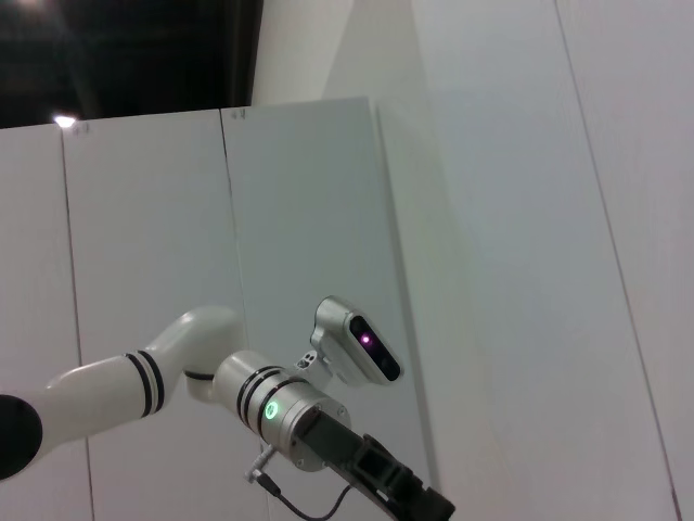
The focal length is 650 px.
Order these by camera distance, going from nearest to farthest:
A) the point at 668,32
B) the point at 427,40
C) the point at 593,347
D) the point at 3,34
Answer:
the point at 668,32 → the point at 593,347 → the point at 427,40 → the point at 3,34

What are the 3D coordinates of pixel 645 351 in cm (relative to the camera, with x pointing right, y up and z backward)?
(28.5, -8.6, -64.8)

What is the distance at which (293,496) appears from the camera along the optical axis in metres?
1.180

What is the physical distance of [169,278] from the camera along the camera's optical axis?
1226 mm

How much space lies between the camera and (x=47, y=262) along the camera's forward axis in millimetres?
1199

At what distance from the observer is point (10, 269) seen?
1.187 meters

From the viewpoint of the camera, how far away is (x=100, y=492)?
1.133m

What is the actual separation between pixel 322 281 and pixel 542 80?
0.631 metres

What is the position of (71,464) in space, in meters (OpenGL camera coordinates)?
(-0.485, -0.345, -1.136)

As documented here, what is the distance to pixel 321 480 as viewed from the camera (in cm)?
119.3

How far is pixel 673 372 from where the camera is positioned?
61.5 centimetres

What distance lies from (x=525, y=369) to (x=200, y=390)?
0.422 meters

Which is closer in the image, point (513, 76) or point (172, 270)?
point (513, 76)

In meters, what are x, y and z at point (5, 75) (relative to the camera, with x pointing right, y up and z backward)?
(-1.850, 0.995, -3.518)

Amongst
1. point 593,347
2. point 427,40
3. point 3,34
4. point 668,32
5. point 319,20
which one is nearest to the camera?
point 668,32

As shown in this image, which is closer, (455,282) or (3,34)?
(455,282)

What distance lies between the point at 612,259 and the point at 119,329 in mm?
869

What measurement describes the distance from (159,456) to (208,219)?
0.438m

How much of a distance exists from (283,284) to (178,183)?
28.0 cm

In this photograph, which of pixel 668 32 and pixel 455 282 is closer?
pixel 668 32

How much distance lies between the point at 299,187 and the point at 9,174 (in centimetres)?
53.4

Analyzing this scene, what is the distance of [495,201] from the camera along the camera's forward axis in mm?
899

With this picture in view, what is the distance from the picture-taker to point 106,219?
4.038 ft
